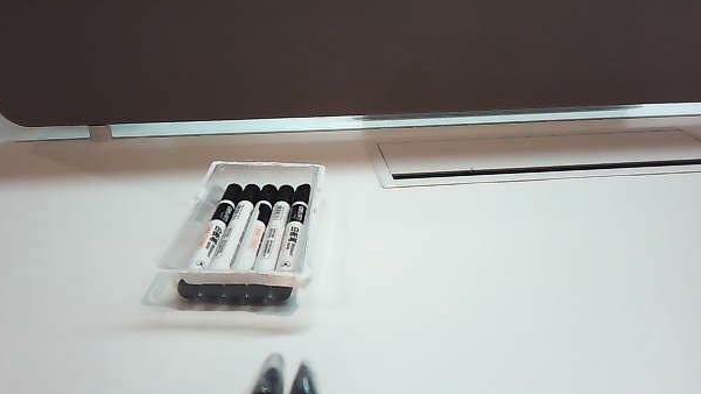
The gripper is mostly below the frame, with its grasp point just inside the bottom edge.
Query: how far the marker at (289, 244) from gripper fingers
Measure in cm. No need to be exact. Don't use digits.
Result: thirty centimetres
